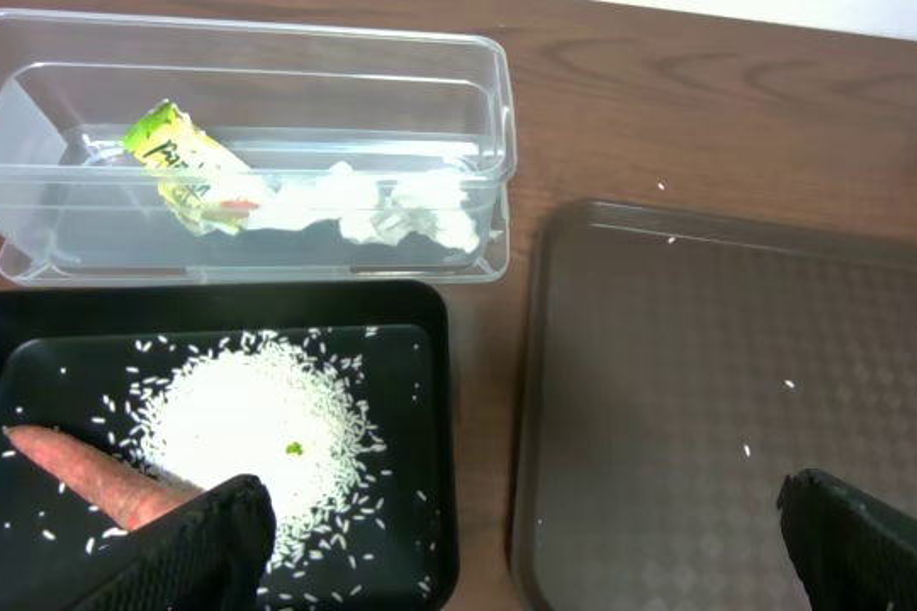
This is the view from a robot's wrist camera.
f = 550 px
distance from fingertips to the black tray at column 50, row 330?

~37.2 cm

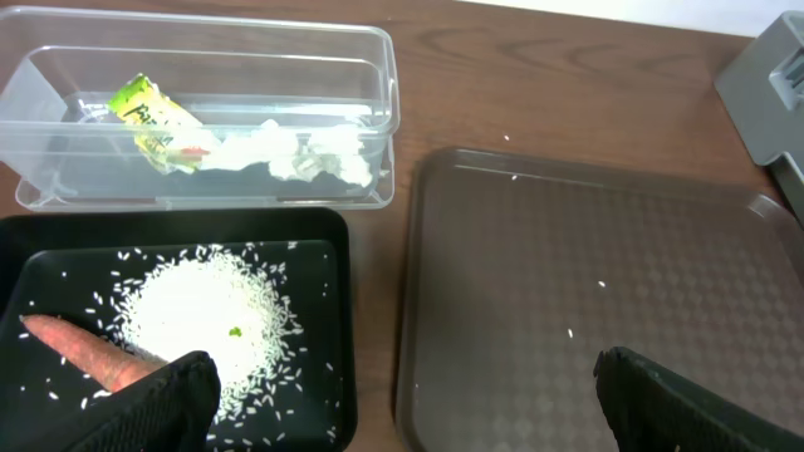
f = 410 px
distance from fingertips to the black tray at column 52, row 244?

~37.2 cm

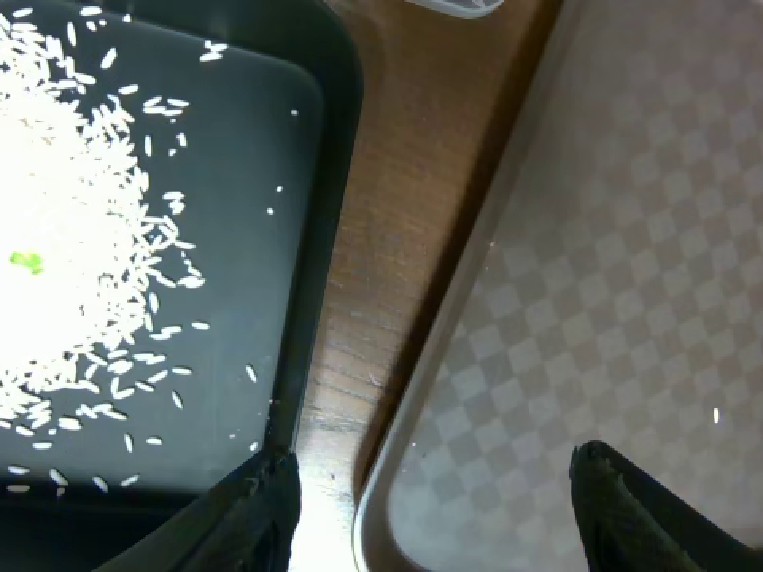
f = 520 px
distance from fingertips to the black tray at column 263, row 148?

~12.9 cm

